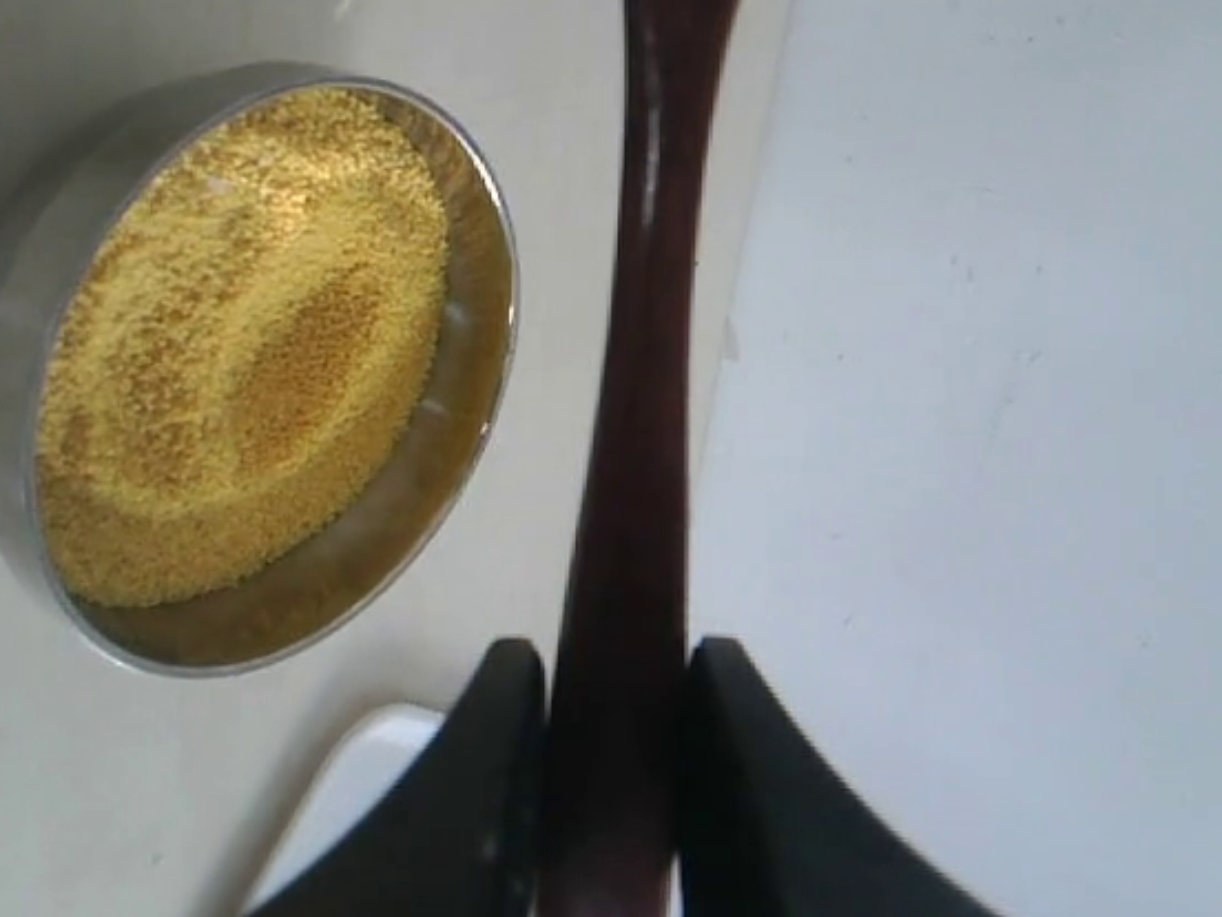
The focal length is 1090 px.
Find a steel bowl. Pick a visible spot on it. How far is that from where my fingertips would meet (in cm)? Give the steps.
Where the fingertips would meet: pixel (615, 716), depth ≈ 12.0 cm
Steel bowl: pixel (262, 619), depth ≈ 27.7 cm
Ahead = object depth - fingertip depth = 27.7 - 12.0 = 15.7 cm
Right of the fingertips ≈ -9.0 cm
Down from the fingertips ≈ 1.7 cm
Total distance = √(ahead² + right² + down²) = √(15.7² + (-9.0)² + 1.7²) = 18.2 cm
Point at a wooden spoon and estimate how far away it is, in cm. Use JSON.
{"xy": [612, 756], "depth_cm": 10.3}
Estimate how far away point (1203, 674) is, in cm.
49.2
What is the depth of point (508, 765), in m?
0.088
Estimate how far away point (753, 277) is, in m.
0.561
